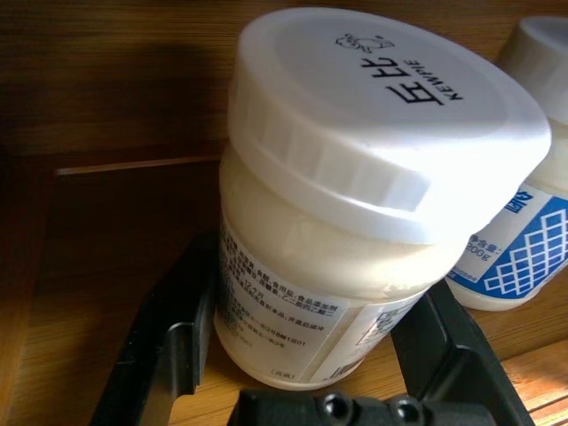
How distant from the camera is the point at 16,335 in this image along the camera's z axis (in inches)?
4.13

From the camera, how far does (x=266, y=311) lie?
7.0 centimetres

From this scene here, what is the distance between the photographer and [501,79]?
0.221ft

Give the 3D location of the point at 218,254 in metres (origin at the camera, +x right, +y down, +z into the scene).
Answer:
(-0.016, 0.010, 0.085)

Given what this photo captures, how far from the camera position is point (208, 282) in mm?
78

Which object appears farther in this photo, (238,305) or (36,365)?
(36,365)

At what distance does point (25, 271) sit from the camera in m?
0.120

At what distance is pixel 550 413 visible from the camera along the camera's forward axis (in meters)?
0.108

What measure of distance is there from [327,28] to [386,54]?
1.3 cm

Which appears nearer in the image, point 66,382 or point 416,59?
point 416,59

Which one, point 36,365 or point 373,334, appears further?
point 36,365

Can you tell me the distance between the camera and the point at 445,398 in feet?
0.240

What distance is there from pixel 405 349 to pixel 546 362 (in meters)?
0.076

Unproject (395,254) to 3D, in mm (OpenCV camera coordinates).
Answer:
(18, 7, 57)

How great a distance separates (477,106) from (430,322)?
1.77 inches

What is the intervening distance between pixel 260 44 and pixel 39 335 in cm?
10.9

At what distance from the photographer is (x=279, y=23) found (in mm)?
67

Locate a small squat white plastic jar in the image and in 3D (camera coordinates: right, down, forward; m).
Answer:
(355, 204), at (0.010, -0.001, 0.051)
